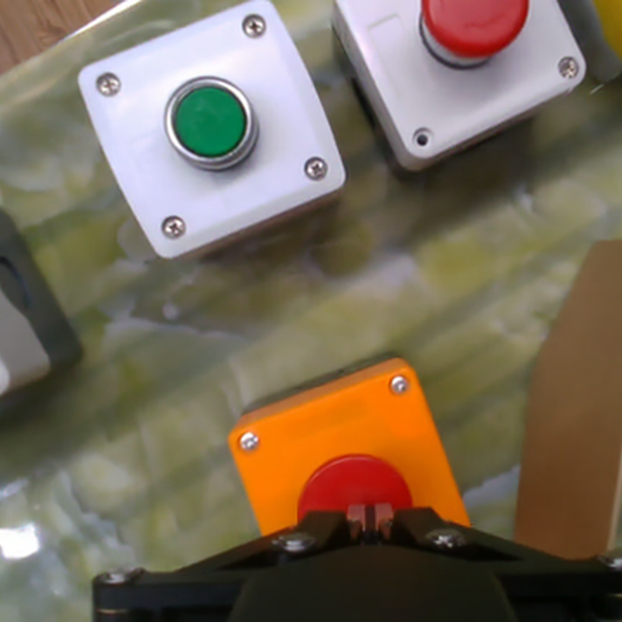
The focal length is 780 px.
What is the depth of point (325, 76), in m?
0.34
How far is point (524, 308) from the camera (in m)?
0.35
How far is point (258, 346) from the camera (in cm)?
34.2
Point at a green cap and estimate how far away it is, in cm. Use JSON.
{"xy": [209, 118], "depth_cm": 25.2}
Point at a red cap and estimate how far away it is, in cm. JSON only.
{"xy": [355, 481], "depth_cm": 26.2}
